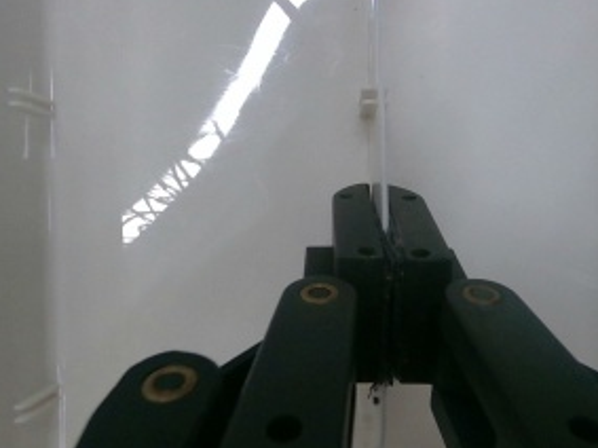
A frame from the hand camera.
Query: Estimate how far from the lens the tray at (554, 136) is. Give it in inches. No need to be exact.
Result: 6 in
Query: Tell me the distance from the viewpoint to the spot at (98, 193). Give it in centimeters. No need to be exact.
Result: 18 cm
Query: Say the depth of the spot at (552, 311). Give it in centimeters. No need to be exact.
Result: 16 cm
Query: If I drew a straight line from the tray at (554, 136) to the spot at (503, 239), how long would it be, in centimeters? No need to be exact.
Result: 4 cm
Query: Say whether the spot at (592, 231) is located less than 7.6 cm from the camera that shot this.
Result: nope
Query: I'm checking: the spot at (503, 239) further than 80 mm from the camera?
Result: yep
